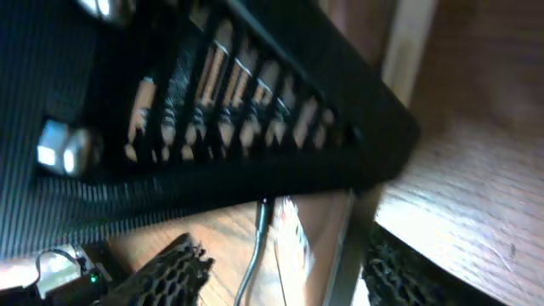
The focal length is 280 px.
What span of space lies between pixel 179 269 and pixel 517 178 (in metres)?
0.132

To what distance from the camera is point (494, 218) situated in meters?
0.117

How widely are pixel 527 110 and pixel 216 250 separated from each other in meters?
0.233

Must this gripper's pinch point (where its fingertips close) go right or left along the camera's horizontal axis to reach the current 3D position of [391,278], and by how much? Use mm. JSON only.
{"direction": "right", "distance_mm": 35}

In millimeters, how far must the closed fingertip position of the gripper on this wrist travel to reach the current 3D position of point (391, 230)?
83

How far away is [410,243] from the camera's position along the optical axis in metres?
0.140

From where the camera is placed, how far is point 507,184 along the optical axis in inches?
4.42

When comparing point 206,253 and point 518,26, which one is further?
point 206,253

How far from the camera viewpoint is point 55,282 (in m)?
0.388

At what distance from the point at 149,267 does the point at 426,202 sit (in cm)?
12.4

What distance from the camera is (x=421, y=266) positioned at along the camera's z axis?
0.210 ft

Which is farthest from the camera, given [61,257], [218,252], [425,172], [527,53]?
[61,257]

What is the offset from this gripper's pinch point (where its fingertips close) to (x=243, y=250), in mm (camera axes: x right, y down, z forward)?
(-21, 46, 132)

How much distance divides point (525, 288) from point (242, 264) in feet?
0.583

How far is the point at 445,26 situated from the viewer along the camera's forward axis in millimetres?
116

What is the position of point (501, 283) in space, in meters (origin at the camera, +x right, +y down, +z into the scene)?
(0.101, 0.058, 0.119)

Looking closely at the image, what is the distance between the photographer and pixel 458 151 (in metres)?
0.121

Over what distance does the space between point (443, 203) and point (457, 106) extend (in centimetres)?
4.5

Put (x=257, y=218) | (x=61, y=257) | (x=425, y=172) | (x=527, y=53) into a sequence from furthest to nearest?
(x=61, y=257) → (x=257, y=218) → (x=425, y=172) → (x=527, y=53)

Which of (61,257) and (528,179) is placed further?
(61,257)

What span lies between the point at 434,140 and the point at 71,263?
20.60 inches

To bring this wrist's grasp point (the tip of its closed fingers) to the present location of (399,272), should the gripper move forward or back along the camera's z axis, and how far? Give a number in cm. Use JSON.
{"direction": "back", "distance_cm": 2.4}

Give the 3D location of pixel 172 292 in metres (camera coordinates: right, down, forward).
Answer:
(-0.028, 0.042, 0.081)

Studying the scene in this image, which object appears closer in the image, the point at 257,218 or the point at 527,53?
the point at 527,53

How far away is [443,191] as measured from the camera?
0.418 feet

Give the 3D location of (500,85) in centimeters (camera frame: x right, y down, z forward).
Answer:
(9.2, -2.6, 10.8)

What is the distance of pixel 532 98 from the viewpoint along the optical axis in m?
0.103
